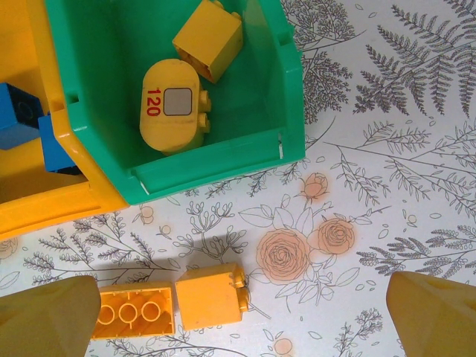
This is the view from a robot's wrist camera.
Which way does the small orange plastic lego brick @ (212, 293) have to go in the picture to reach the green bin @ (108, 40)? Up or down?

Up

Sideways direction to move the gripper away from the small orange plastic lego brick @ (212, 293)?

Right

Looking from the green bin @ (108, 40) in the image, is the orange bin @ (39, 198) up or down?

Down

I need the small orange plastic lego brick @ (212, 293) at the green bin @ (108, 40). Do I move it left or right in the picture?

Left

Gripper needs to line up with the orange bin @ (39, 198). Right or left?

Left

